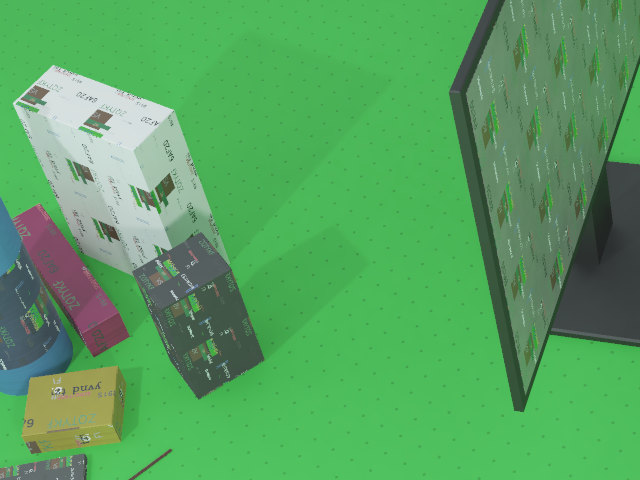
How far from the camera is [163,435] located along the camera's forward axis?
61.72 inches

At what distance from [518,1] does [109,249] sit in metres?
0.64

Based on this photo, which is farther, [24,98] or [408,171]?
[408,171]

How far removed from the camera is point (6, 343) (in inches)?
62.30

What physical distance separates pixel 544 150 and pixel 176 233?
43.2cm

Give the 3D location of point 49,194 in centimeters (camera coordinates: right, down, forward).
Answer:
(-29.1, -4.9, 182.8)

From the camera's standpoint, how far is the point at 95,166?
5.225 ft

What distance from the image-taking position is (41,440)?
1.57 meters

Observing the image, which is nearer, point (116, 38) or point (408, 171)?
point (408, 171)

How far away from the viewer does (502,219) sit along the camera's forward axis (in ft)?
4.05

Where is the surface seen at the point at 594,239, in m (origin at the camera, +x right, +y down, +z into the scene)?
(0.252, 0.000, 1.560)

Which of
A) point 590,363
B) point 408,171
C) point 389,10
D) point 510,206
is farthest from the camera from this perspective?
point 389,10

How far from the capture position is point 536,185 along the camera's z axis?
1309mm

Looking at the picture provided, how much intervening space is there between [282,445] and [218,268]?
0.17 metres

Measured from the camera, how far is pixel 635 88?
175.2 cm

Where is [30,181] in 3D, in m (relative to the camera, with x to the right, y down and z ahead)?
(-0.315, -0.064, 1.849)

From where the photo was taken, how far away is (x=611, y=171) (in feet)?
5.46

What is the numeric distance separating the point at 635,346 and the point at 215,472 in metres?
0.39

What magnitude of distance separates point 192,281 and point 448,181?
33.3cm

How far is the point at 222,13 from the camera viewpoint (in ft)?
6.50

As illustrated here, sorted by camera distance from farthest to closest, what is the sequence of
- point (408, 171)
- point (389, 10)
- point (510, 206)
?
point (389, 10), point (408, 171), point (510, 206)

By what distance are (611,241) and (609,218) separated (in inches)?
0.86

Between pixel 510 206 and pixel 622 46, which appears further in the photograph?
pixel 622 46
